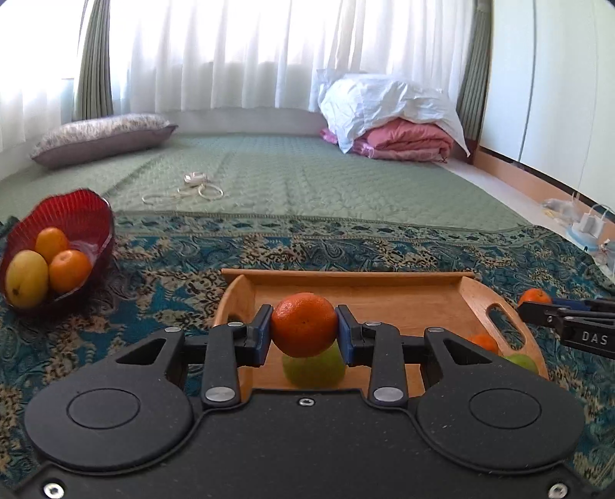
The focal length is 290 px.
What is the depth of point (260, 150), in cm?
113.9
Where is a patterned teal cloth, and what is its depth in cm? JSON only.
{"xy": [165, 279], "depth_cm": 34.7}
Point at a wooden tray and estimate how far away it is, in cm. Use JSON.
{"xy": [413, 302], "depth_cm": 36.0}
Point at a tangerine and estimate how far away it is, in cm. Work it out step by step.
Pixel: (304, 321)
Opposite edges: (304, 292), (304, 357)
Apparent span = 357 - 292 = 65 px
Physical span: about 3.0 cm
Depth = focal length * physical span / apparent span = 290 * 3.0 / 65 = 13.4 cm
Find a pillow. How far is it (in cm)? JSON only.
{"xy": [86, 141], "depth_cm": 84.1}
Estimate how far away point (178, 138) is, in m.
1.280
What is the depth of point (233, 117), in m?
1.430
